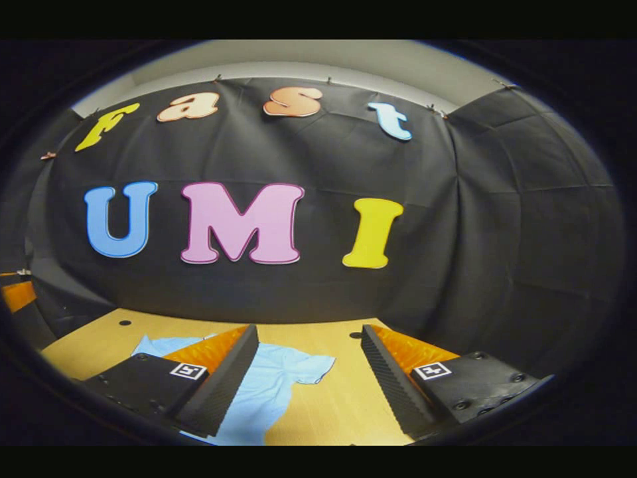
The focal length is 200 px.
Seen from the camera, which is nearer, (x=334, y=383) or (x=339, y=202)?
(x=334, y=383)

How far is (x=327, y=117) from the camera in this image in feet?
1.626

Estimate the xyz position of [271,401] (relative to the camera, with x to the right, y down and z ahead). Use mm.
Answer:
(-92, 373, 258)

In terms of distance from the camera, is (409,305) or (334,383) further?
(409,305)

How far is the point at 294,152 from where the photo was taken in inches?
19.85

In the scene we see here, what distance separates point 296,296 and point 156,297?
1.746 feet

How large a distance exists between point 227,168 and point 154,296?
1.889ft

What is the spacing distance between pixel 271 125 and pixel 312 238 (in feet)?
1.315

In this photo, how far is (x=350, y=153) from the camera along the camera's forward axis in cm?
54.0

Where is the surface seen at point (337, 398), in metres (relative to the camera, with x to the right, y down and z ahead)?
(0.048, 0.379, 0.287)

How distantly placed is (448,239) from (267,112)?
30.49 inches

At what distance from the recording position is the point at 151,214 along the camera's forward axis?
1.427 ft

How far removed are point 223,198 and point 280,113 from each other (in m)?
0.330

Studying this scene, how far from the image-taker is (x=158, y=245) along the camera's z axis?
46.7cm

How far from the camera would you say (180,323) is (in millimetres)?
521

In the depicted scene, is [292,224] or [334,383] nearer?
[334,383]

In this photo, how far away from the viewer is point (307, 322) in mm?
654

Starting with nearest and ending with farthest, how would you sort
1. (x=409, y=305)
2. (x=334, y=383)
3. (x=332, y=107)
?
(x=334, y=383) < (x=332, y=107) < (x=409, y=305)

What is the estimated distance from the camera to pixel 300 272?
592 millimetres

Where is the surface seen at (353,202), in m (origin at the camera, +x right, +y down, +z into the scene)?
(0.102, -0.121, 0.577)

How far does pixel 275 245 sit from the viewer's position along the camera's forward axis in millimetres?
553

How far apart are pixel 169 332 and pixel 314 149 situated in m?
0.797

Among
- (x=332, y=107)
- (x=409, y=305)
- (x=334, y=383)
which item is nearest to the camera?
(x=334, y=383)
